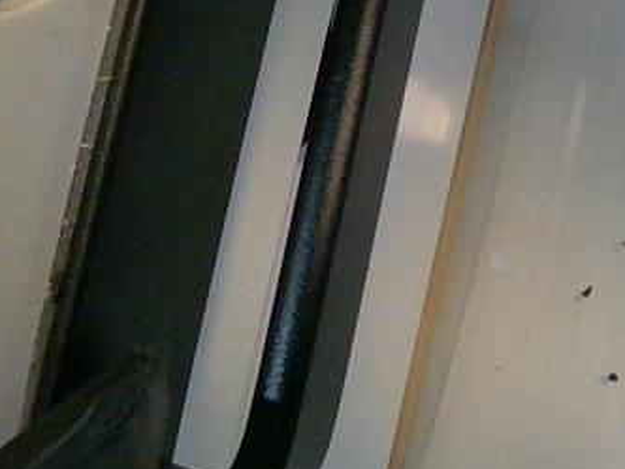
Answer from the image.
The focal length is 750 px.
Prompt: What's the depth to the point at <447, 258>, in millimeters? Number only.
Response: 268

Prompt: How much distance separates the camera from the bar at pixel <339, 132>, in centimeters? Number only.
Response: 9.3

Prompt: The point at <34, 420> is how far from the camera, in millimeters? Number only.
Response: 106

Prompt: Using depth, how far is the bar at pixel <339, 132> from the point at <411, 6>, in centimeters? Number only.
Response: 2.2

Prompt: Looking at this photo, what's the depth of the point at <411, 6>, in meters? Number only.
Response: 0.100

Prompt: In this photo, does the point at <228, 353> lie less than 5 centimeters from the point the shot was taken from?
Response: no

